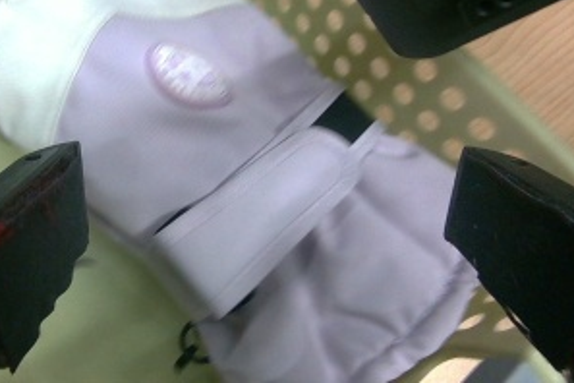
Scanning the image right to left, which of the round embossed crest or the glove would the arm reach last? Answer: the glove
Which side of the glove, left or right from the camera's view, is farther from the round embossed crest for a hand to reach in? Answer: left
